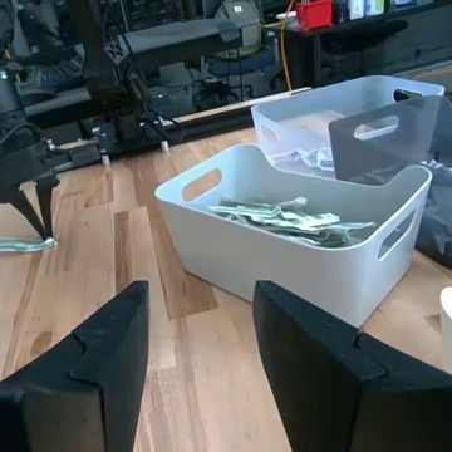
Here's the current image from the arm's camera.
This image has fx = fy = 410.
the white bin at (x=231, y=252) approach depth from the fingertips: 20cm
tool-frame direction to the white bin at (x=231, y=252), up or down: Down
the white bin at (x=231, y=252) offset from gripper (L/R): Right by 4cm
